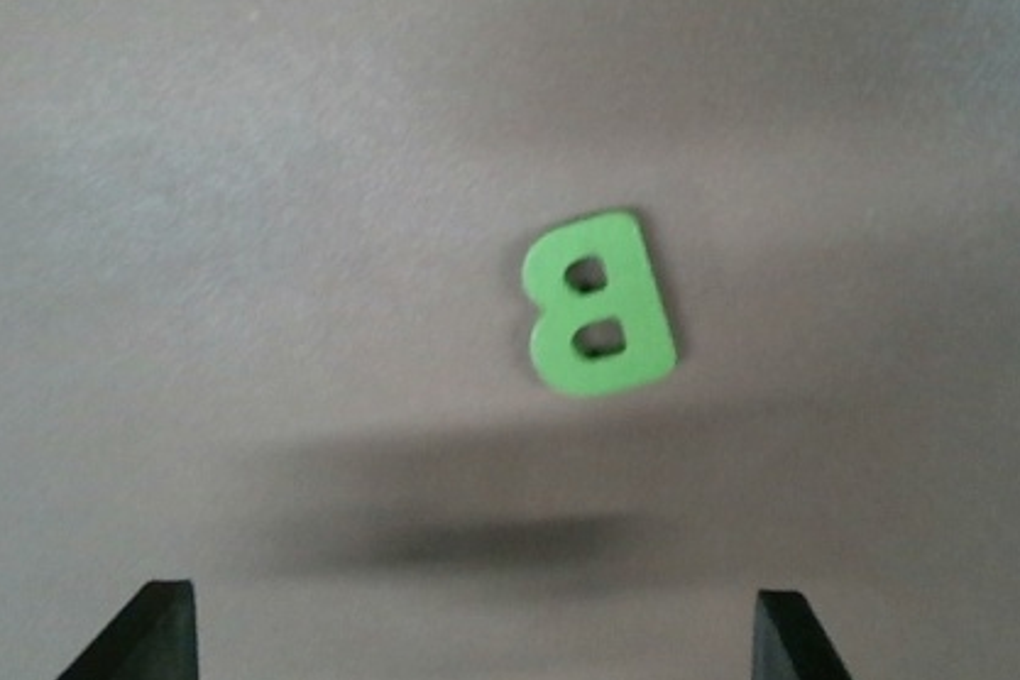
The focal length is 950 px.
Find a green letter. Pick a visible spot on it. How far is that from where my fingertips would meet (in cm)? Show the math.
Where the fingertips would meet: pixel (476, 635), depth ≈ 16.4 cm
Green letter: pixel (602, 338), depth ≈ 17.5 cm
Ahead = object depth − fingertip depth = 17.5 − 16.4 = 1.1 cm
Right of the fingertips ≈ 2.3 cm
Down from the fingertips ≈ -5.1 cm
Straight-line distance = √(ahead² + right² + down²) = √(1.1² + 2.3² + (-5.1)²) = 5.7 cm
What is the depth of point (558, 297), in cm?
17.2
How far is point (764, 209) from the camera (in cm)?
17.0
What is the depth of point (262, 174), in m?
0.17
